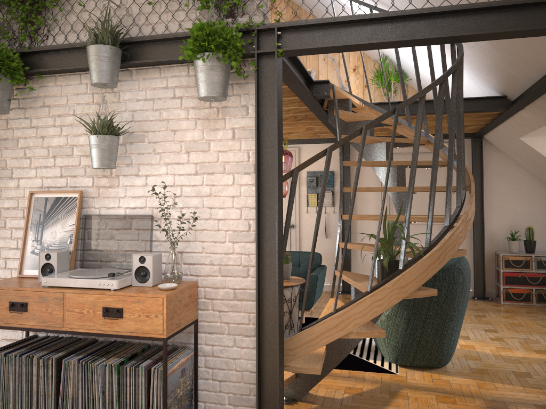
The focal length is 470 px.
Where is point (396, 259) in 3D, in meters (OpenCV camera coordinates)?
(0.92, 0.56, 3.53)

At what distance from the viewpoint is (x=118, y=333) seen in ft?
8.53

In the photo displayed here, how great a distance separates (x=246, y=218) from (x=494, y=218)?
5272 millimetres

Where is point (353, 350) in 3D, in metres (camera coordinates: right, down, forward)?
(0.77, 1.61, 4.56)

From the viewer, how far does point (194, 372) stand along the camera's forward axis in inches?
115

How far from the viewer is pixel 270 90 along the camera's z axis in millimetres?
2856

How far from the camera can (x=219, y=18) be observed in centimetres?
276

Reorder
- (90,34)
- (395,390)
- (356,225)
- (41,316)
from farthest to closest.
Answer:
(356,225)
(395,390)
(90,34)
(41,316)

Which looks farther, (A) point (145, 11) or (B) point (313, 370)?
(A) point (145, 11)

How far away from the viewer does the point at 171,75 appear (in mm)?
3065

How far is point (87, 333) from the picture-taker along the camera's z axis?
104 inches

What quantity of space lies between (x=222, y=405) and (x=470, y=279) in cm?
239

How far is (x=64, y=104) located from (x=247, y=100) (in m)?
1.33

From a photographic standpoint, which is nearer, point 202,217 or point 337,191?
point 202,217

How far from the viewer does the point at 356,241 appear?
24.3 feet

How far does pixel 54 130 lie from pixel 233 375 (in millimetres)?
2034

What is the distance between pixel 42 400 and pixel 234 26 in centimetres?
245

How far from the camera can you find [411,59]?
5940 mm

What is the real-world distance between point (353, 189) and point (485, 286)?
15.8 ft

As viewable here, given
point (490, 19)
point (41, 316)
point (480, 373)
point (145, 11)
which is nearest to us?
point (490, 19)

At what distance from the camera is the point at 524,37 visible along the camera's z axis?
8.43 ft

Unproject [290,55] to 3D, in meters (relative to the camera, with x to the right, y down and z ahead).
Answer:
(0.11, -0.79, 2.87)

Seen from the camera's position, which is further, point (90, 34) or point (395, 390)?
point (395, 390)
